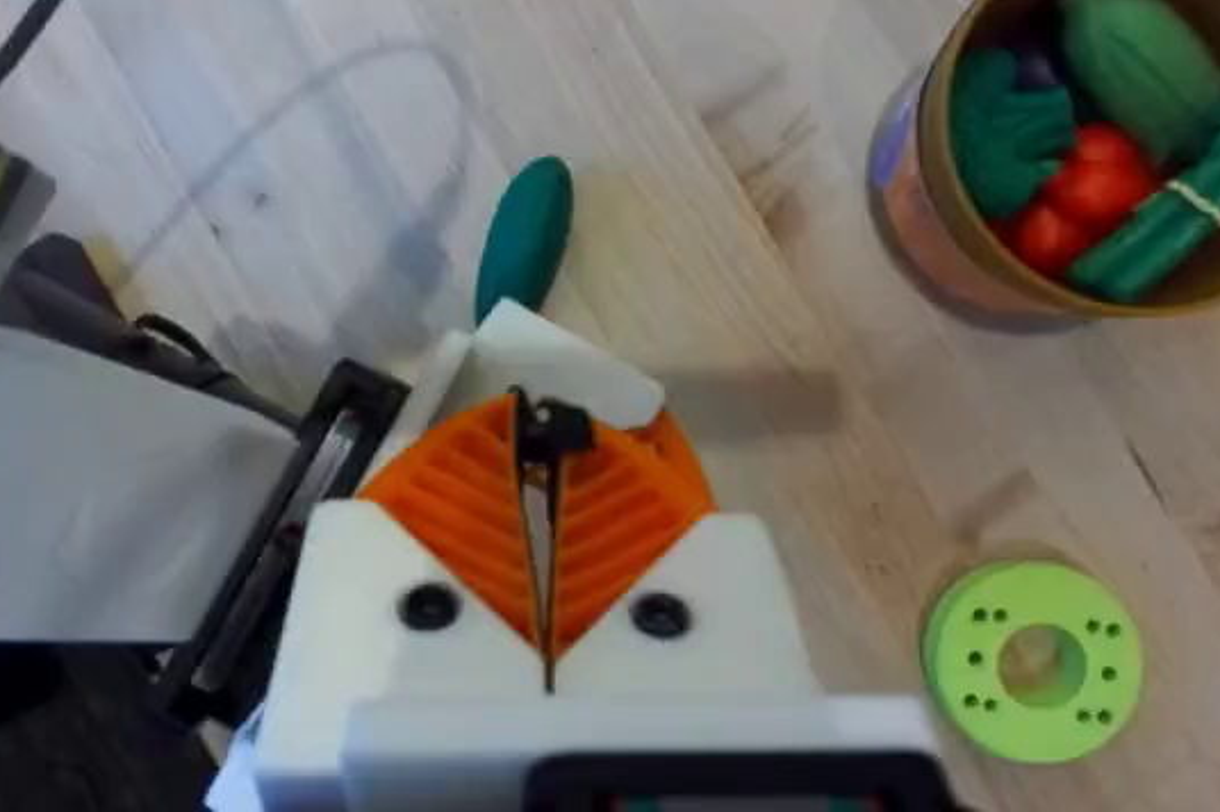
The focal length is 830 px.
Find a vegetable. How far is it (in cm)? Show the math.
Position in the image: (524, 228)
Opposite edges: (485, 233), (563, 252)
Size in the image = √((563 − 485)² + (252 − 233)²) = 80 px
Physical size ≈ 3.6 cm
Depth = focal length × physical size ÷ size in the image = 830 × 3.6 ÷ 80 = 37.4 cm
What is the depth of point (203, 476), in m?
0.183
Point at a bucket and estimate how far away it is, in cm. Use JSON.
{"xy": [968, 217], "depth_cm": 29.1}
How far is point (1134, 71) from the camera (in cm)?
30.8
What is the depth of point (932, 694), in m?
0.385
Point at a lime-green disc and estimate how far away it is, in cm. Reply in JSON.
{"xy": [1034, 660], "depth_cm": 38.2}
